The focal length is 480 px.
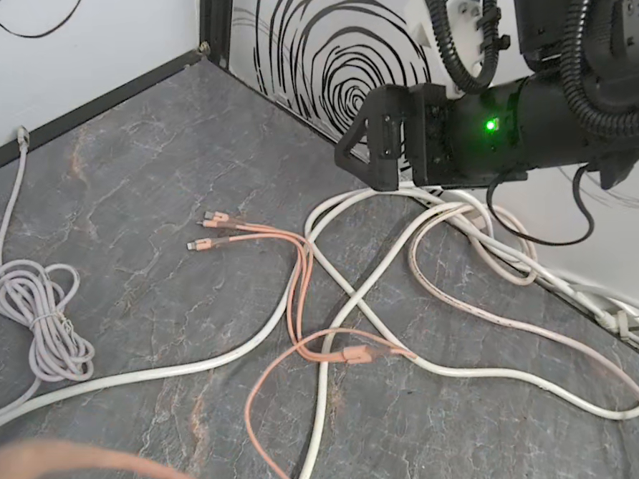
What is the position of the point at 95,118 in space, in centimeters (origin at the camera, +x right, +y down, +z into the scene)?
(-23.3, -11.4, 53.3)

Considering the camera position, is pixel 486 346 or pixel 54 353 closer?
pixel 54 353

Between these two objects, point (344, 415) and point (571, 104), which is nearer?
point (571, 104)

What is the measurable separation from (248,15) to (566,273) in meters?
0.49

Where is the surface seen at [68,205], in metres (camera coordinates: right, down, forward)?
(-0.229, -0.026, 0.457)

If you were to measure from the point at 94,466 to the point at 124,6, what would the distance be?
1.463 feet

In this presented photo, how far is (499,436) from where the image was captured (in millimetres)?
399

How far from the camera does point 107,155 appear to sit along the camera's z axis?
0.51 meters

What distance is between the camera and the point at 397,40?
1.824 feet

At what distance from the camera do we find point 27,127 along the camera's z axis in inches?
20.59

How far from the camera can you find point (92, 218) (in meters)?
0.46

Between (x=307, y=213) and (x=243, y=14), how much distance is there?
294 mm

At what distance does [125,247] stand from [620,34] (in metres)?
0.39

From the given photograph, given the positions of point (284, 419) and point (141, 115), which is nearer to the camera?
point (284, 419)

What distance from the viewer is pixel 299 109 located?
68.5cm

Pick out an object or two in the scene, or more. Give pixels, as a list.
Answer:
- coiled lilac cable [44, 310]

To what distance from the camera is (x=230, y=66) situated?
717 millimetres

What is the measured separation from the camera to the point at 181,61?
2.131 ft
